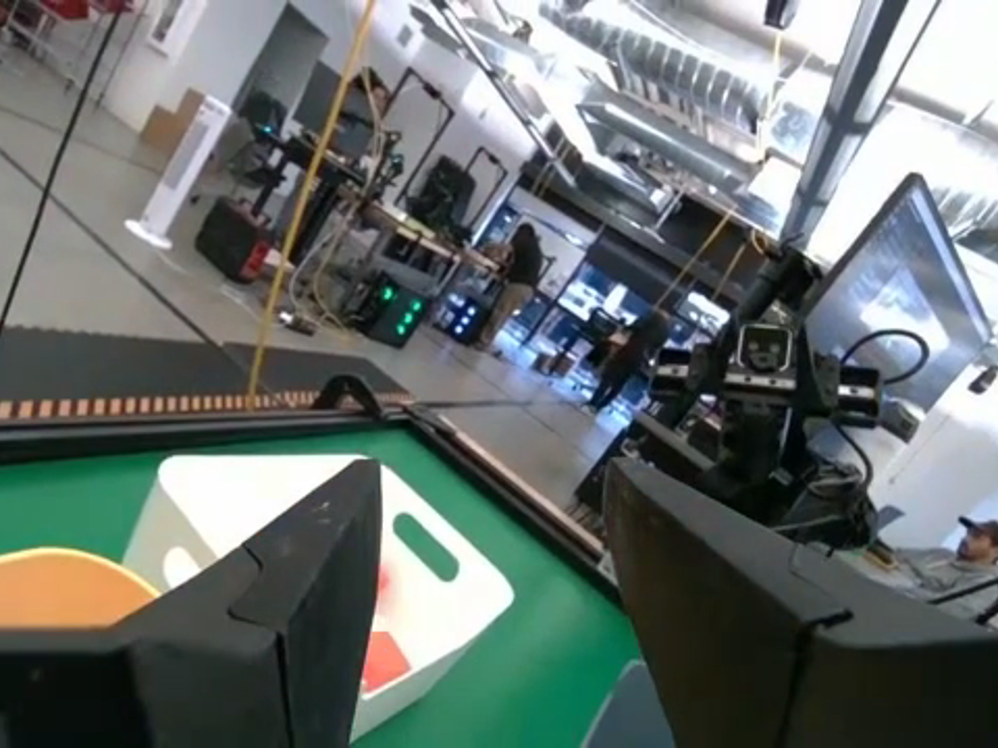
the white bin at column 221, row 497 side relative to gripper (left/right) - Left.
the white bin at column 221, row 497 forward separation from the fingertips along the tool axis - 21 centimeters.
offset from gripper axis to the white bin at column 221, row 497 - 12 centimeters to the left / 12 centimeters down.
